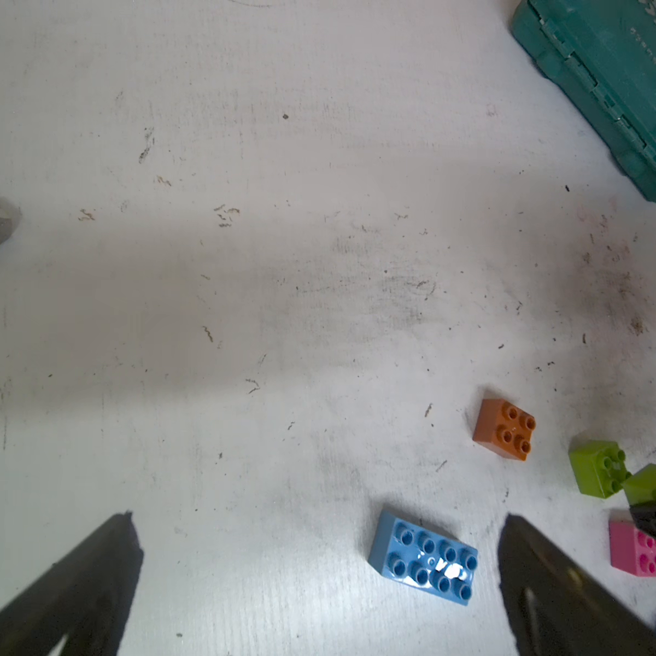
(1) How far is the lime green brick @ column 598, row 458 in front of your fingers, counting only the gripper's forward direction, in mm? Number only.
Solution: 143
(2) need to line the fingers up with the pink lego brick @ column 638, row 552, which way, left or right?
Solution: right
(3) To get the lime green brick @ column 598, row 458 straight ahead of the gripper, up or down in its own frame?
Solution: down
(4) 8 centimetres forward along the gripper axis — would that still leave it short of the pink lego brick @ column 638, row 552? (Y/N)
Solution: Y.
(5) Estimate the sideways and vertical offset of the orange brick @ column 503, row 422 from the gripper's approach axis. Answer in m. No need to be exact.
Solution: right 0.13, down 0.09
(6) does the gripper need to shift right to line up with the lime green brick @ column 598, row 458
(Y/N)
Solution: Y.
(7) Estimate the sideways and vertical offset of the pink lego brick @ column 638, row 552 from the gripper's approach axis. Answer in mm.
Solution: right 247, down 183
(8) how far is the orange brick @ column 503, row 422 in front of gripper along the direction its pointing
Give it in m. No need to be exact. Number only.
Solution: 0.14
